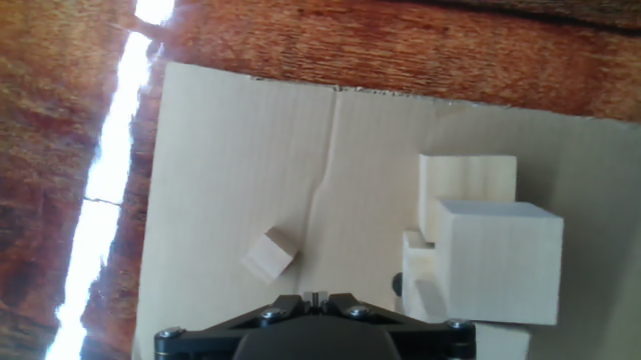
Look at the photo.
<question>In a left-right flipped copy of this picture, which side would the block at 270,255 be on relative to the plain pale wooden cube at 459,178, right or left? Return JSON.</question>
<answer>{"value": "right"}</answer>
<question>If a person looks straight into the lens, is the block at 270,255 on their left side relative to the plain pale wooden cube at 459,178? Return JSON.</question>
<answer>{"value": "no"}</answer>
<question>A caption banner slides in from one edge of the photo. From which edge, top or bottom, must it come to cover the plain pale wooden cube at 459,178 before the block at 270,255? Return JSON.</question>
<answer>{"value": "top"}</answer>
